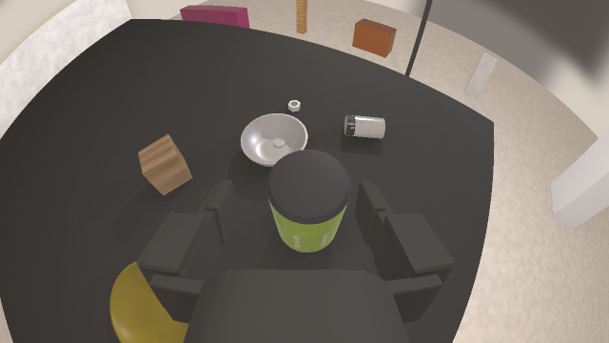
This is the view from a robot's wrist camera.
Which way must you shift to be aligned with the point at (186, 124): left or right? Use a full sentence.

The lateral correction needed for the point at (186, 124) is to the left.

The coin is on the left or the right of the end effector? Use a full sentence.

The side of the gripper that the coin is on is the left.

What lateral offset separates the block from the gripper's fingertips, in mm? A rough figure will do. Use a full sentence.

The side-to-side move that centers the gripper on the block is 177 mm to the left.

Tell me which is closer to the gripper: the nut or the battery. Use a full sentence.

Between the battery and the nut, the end-of-arm tool is nearest to the battery.

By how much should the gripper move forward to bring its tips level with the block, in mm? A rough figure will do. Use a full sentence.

Only counting the approach direction, the block is forward of the fingertip plane by 140 mm.

